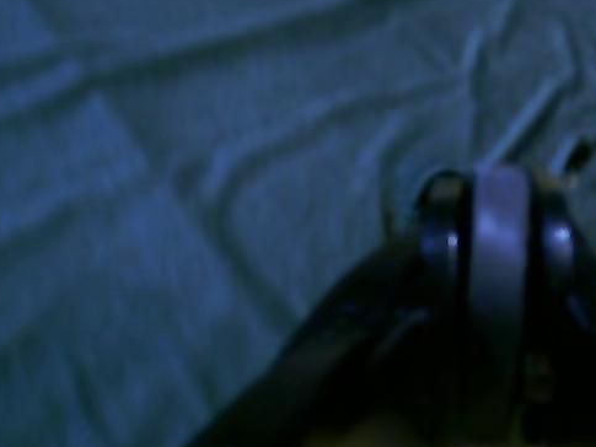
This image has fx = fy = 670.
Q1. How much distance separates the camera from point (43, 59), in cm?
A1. 40.4 centimetres

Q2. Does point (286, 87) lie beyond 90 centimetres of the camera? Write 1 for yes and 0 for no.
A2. 0

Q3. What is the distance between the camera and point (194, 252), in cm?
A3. 34.3 centimetres

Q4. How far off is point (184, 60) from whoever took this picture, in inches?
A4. 17.1 inches

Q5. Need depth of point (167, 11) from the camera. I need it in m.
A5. 0.466 metres

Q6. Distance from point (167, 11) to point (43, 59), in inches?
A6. 3.7 inches

